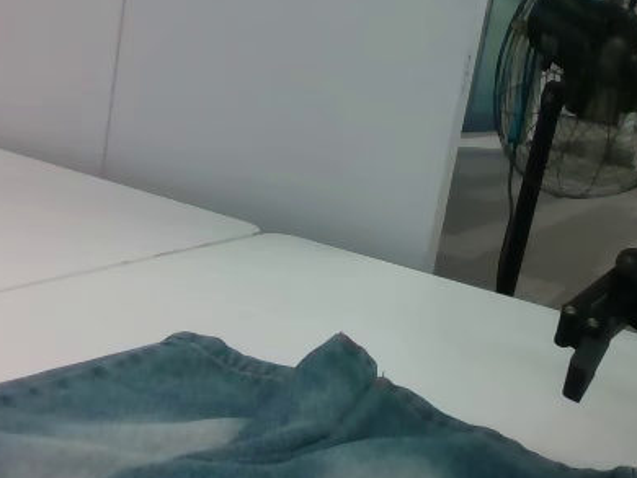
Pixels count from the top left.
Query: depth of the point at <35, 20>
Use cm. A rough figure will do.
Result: Approx. 113cm.
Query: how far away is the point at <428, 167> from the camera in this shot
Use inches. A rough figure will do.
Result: Approx. 38in.
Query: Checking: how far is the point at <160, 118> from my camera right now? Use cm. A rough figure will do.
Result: Approx. 108cm.
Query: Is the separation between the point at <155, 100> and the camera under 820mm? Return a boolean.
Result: False
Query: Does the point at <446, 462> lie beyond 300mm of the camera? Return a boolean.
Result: True
